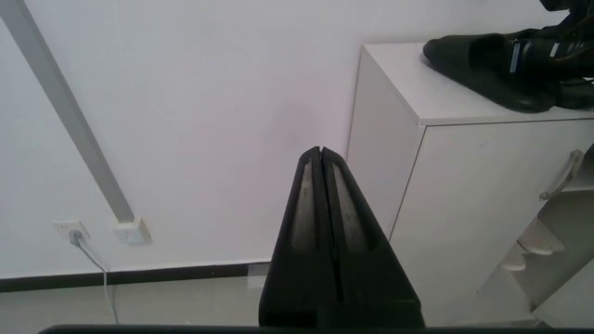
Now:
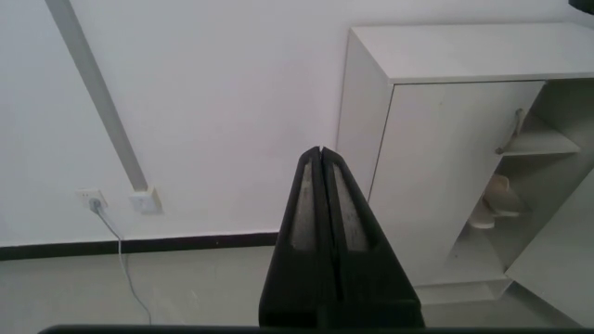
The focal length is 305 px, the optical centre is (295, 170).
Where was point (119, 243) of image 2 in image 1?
[104, 275]
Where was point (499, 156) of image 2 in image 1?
[544, 200]
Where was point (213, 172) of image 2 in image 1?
[207, 201]
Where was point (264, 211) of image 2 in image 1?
[262, 241]
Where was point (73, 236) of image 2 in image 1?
[53, 268]
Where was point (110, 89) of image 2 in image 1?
[86, 114]
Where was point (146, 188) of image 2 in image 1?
[132, 220]
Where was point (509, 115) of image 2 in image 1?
[562, 156]
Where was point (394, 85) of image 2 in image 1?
[427, 127]
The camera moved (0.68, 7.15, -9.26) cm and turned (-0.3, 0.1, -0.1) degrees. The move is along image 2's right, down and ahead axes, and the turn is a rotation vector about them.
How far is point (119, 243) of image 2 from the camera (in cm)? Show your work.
Match in image 1: (104, 275)
Lens distortion: small
With the camera's turn undone = (104, 275) rotated by (0.3, -0.1, 0.1) degrees = (103, 273)
Disparity in y = 273 - 243 = 30 px
Pixels from centre = 273 - 170 = 103 px
Depth = (focal length * move down - pixels from centre * move ahead) / disparity = (305 * 7.15 - 103 * (-9.26)) / 30 = (2180.75 - (-953.78)) / 30 = 3134.53 / 30 = 104.5 cm
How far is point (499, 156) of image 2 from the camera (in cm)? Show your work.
Match in image 1: (544, 200)
Lens distortion: small
With the camera's turn undone = (544, 200) rotated by (0.3, -0.1, 0.1) degrees = (543, 199)
Disparity in x = 543 - 499 = 44 px
Pixels from centre = 543 - 295 = 248 px
Depth = (focal length * move right - pixels from centre * move ahead) / disparity = (305 * 0.68 - 248 * (-9.26)) / 44 = (207.4 - (-2296.48)) / 44 = 2503.88 / 44 = 56.9 cm
